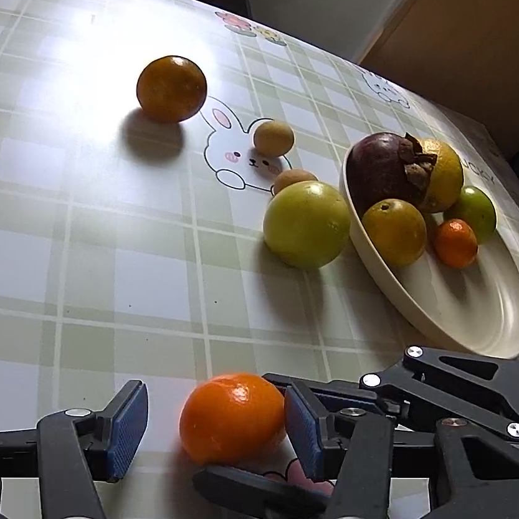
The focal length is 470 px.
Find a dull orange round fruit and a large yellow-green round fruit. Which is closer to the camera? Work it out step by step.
Dull orange round fruit: at (235, 413), depth ~ 15.3 cm
Large yellow-green round fruit: at (308, 222), depth ~ 23.1 cm
Compare the depths: 15.3 < 23.1
Closer to the camera: dull orange round fruit
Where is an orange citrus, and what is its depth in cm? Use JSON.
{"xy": [457, 247], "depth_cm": 30.8}
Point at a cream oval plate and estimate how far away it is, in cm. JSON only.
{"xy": [477, 309], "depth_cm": 31.0}
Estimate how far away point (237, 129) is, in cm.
31.1
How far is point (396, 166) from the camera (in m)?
0.277
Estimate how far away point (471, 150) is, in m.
0.539
